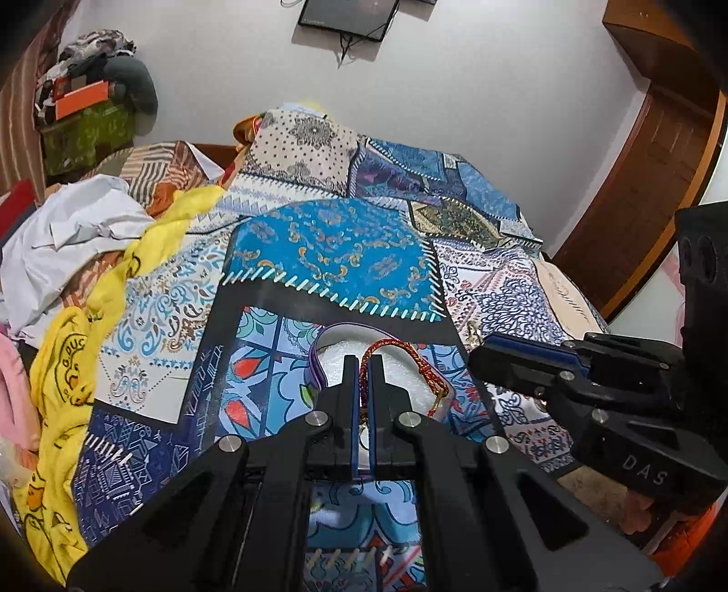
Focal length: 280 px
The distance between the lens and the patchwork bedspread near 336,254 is 29.2 centimeters.
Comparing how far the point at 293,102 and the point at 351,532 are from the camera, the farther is the point at 293,102.
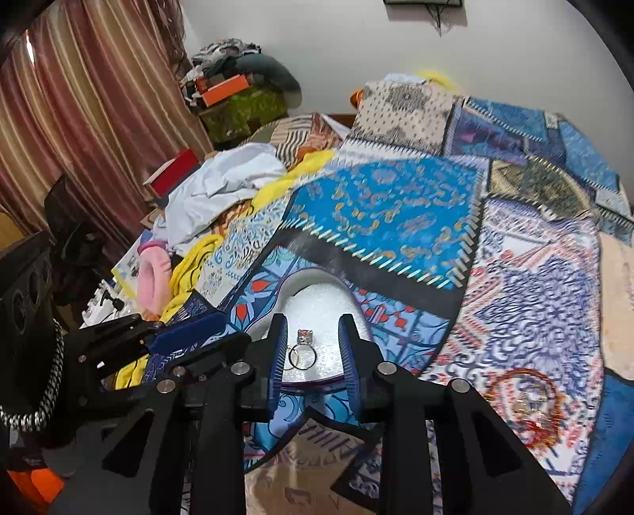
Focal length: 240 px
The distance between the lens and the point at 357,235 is 25.7 centimeters.
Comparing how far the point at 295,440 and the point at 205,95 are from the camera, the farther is the point at 205,95.
